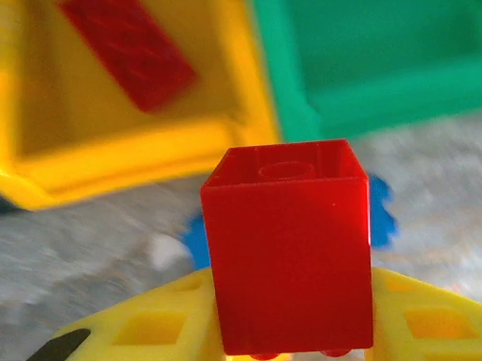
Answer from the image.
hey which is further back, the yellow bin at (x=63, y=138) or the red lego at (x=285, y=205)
the yellow bin
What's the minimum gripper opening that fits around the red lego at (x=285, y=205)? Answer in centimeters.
about 3cm
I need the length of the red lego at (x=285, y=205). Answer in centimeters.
about 5cm
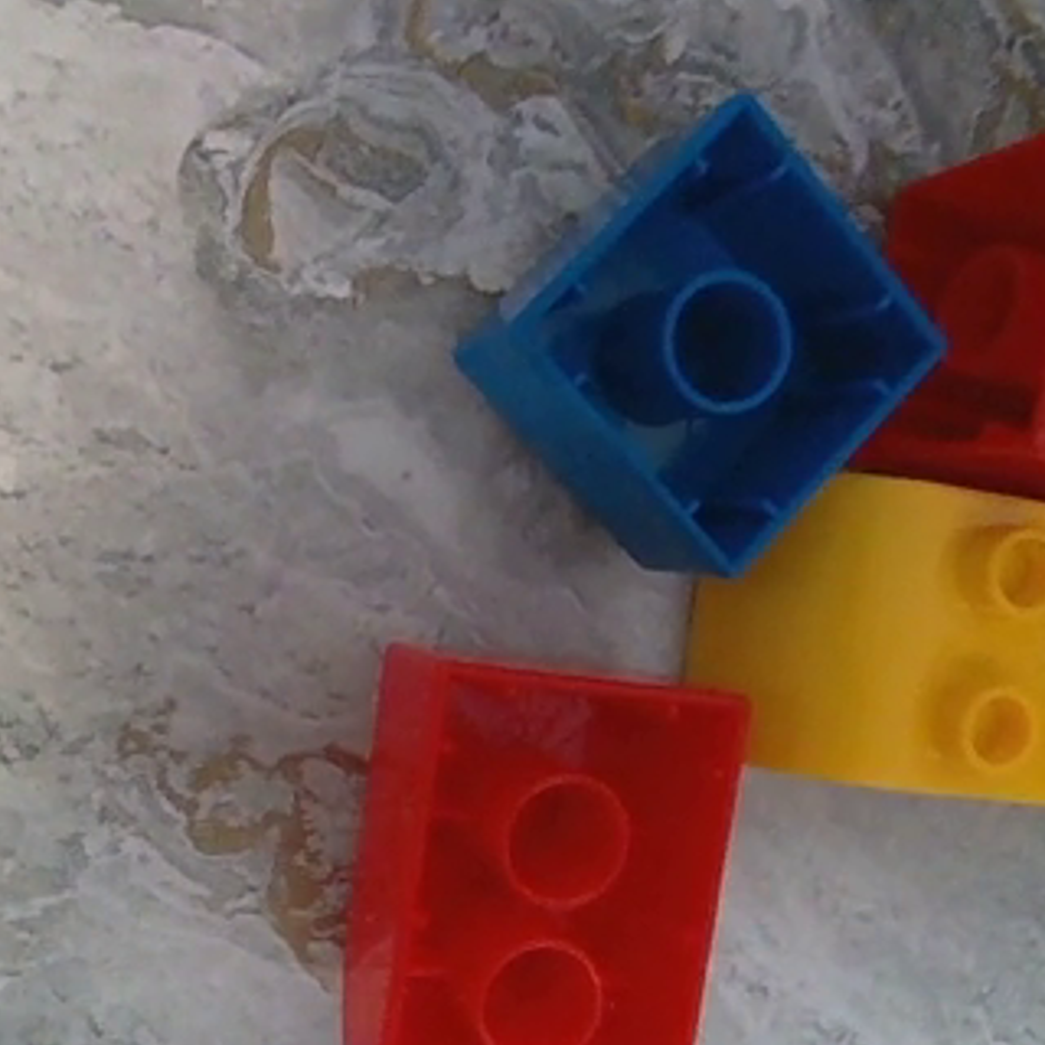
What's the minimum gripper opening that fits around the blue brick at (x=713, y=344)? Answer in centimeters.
about 4cm
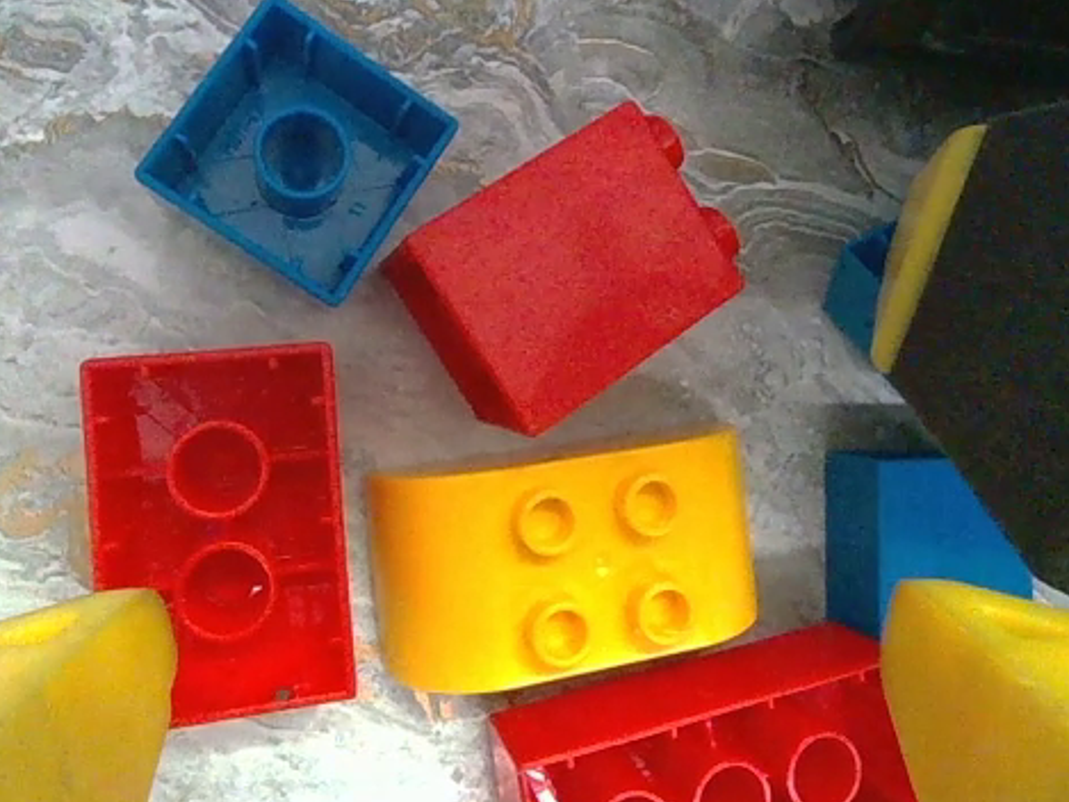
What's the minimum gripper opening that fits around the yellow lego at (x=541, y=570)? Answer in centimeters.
about 3cm
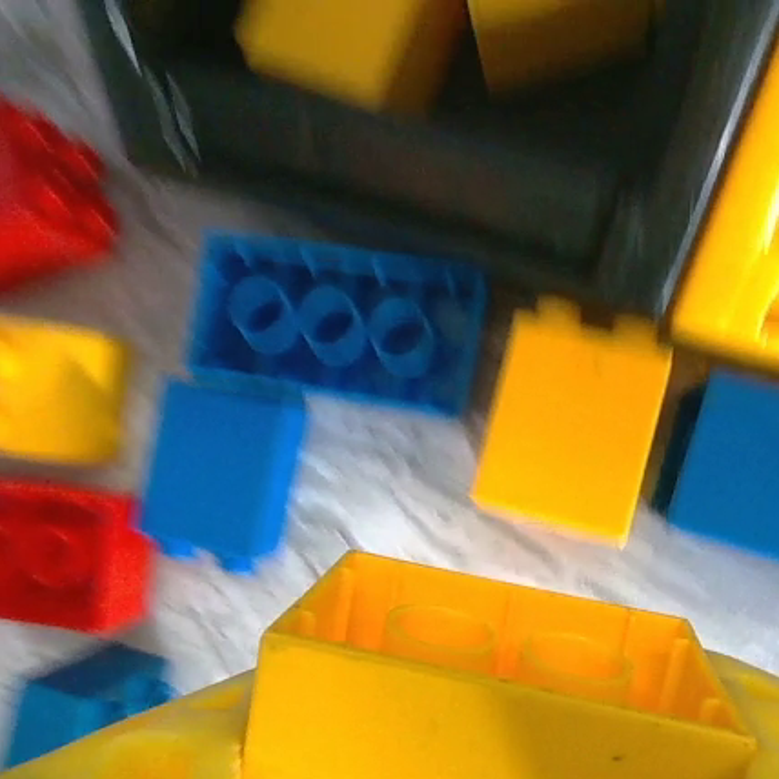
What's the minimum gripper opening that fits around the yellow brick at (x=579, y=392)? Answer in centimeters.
about 3cm
